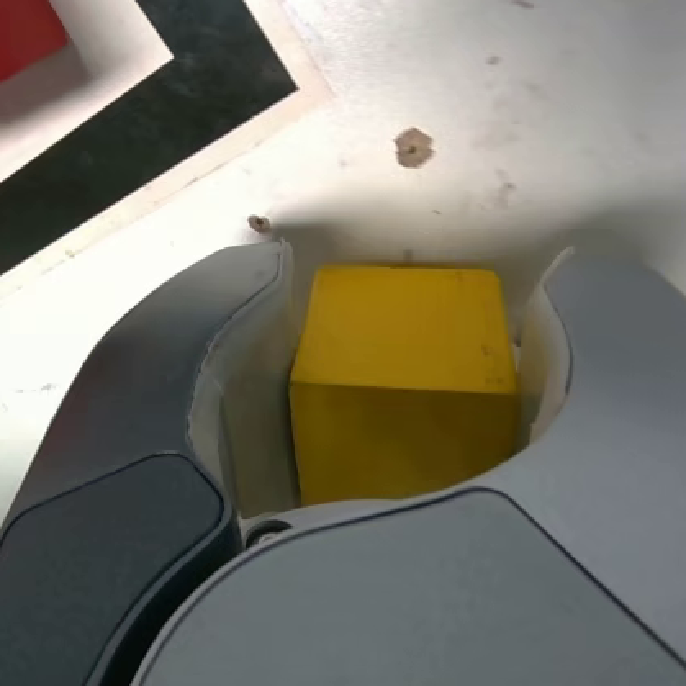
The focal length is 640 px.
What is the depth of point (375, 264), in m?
0.149
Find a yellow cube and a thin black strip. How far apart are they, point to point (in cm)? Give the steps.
Yellow cube: pixel (405, 405), depth ≈ 11.0 cm
Thin black strip: pixel (223, 77), depth ≈ 13.0 cm
Difference across the image ≈ 7.2 cm
Depth difference = 13.0 − 11.0 = 2.0 cm
Total distance = √(difference across the image² + depth difference²) = √(7.2² + 2.0²) = 7.5 cm
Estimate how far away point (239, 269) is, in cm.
11.0
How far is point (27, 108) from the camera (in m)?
0.140
